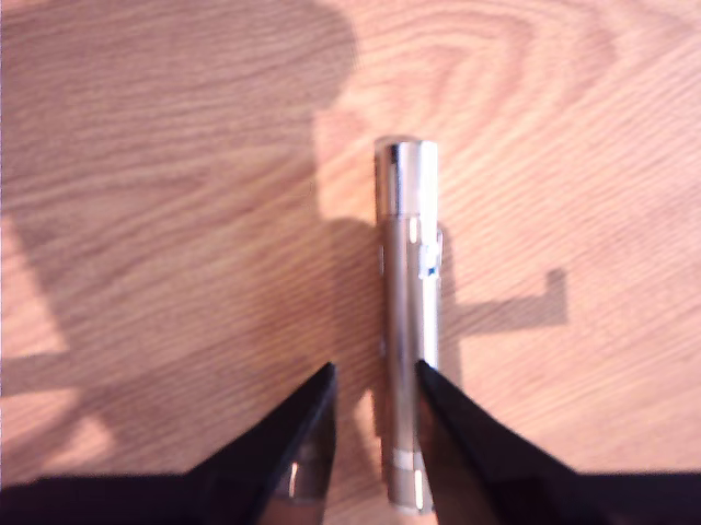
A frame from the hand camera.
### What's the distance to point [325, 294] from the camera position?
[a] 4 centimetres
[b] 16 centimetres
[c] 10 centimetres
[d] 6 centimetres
b

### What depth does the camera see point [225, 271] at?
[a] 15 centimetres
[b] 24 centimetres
a

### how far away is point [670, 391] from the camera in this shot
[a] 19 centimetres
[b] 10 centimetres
a

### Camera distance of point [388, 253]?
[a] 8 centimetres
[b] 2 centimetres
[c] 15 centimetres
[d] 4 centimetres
c

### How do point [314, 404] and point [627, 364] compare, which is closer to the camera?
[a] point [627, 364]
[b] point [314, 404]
b

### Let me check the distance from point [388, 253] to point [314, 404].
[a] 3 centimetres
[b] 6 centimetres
b

